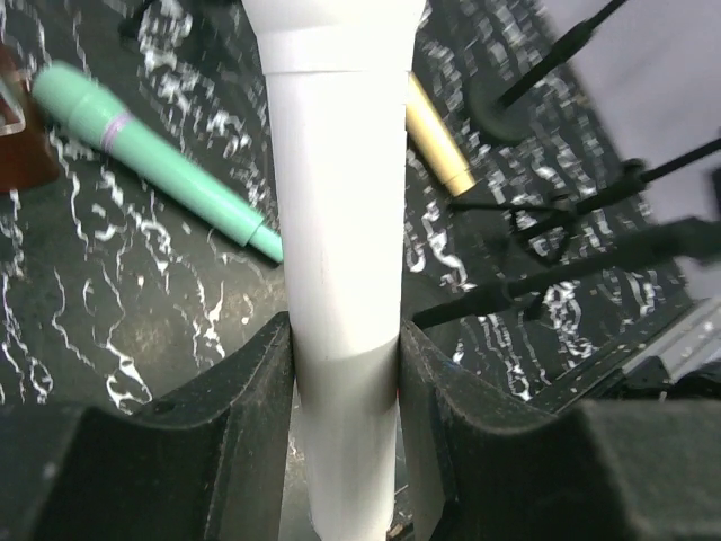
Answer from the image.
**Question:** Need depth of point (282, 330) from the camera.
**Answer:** 0.126 m

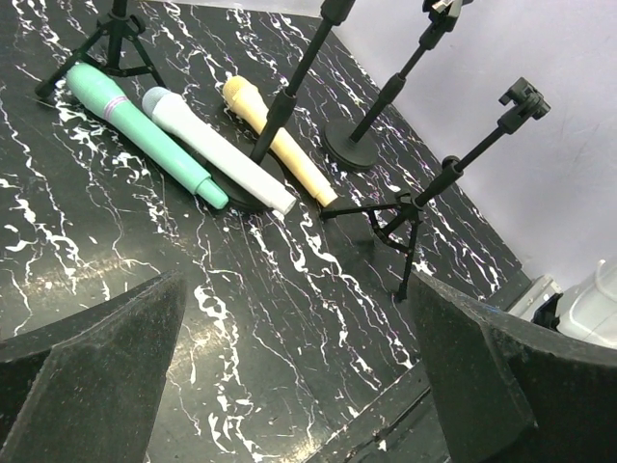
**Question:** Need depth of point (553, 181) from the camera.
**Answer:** 0.644 m

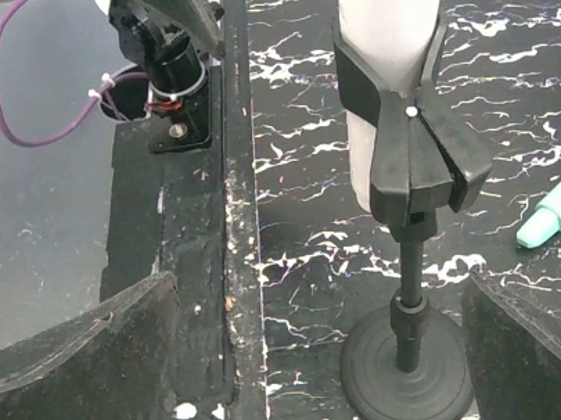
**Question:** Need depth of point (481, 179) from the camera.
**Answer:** 0.167 m

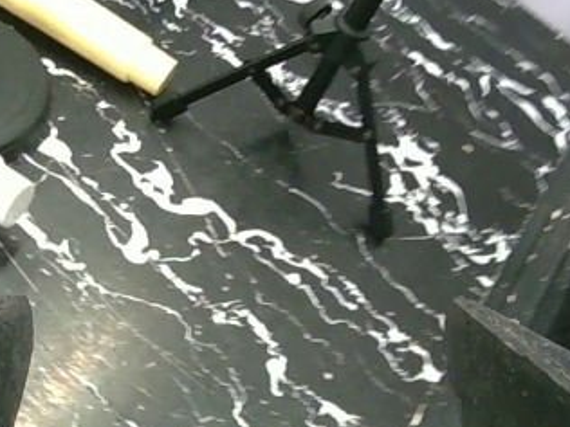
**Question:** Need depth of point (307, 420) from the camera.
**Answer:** 0.371 m

